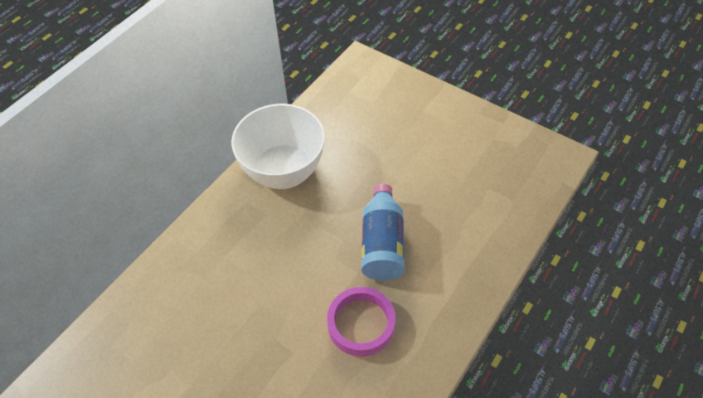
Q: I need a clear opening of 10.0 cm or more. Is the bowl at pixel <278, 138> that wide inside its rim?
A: yep
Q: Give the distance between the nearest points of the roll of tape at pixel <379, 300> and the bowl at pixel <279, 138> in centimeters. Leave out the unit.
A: 19.5
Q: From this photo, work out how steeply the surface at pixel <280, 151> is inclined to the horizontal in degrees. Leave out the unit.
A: 0
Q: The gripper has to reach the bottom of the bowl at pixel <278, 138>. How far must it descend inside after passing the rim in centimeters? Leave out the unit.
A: 7.1
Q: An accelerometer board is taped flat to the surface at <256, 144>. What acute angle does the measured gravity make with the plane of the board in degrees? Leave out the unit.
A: 28
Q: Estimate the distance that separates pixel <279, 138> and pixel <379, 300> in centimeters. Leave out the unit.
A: 34.5
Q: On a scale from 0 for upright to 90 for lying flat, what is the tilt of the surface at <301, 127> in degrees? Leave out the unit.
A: 20
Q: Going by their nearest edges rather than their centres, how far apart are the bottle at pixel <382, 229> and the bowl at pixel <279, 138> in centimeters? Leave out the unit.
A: 9.7
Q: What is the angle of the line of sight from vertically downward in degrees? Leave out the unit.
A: 35
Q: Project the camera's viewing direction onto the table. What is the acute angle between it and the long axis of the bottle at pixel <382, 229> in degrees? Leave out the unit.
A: 3
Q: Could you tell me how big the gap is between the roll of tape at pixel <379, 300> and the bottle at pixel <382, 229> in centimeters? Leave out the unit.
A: 2.3
